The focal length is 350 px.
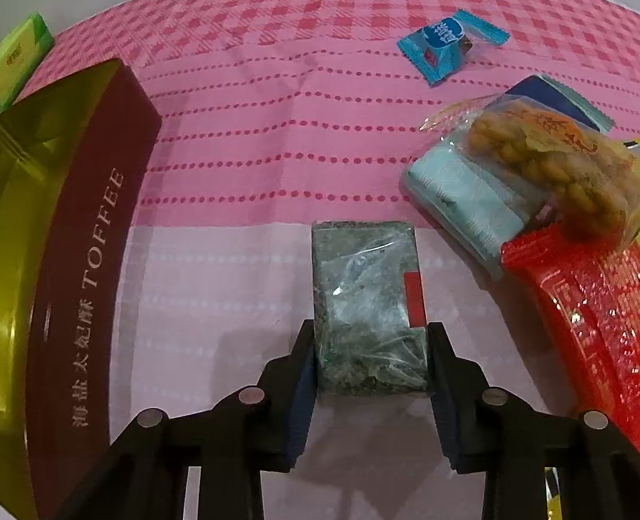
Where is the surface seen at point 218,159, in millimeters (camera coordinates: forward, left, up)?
(168, 53, 50)

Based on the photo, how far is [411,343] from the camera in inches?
3.79

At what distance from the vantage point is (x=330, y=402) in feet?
0.402

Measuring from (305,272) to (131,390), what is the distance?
0.100m

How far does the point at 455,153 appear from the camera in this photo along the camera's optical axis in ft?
0.430

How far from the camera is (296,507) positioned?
110 mm

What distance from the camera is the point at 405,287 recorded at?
10.3cm

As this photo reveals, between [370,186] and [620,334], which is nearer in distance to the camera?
[620,334]

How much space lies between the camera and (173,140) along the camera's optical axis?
0.179 metres

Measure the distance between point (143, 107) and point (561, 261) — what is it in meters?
0.216

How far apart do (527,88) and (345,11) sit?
0.467 feet

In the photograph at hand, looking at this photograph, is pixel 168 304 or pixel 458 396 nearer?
pixel 458 396

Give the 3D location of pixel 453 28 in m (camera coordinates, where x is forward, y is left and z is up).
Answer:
(0.151, -0.070, 0.130)

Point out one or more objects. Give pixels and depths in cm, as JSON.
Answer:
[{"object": "grey packet", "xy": [367, 304], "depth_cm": 10.3}]

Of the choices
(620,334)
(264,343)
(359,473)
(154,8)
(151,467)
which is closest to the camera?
(151,467)

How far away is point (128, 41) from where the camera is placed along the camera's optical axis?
0.788ft

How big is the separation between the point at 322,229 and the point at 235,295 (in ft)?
0.172

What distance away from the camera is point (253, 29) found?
0.680ft
